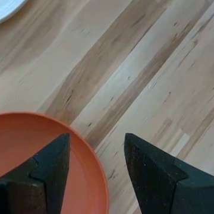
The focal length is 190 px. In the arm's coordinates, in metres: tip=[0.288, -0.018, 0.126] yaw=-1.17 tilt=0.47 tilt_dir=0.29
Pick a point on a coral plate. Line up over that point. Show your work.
Coral plate: at (9, 160)
Where the gripper would land: (84, 136)
Error right in the picture ≈ -0.093 m
Error up in the picture ≈ -0.030 m
Picture right, in the arm's axes = (cos(yaw), sin(yaw)) = (cos(-1.17), sin(-1.17)) = (0.390, -0.921)
Picture up, in the arm's axes = (-sin(yaw), cos(yaw)) = (0.921, 0.390)
Move = error right × picture right + error up × picture up = -0.093 × (0.390, -0.921) + (-0.030) × (0.921, 0.390) = (-0.064, 0.074) m
New position = tip + move = (0.288, -0.018) + (-0.064, 0.074) = (0.224, 0.056) m
Length of the move = √((-0.064)² + 0.074²) = 0.098 m
Lined up already (within 0.02 m)? 0.098 ≥ 0.02, so no
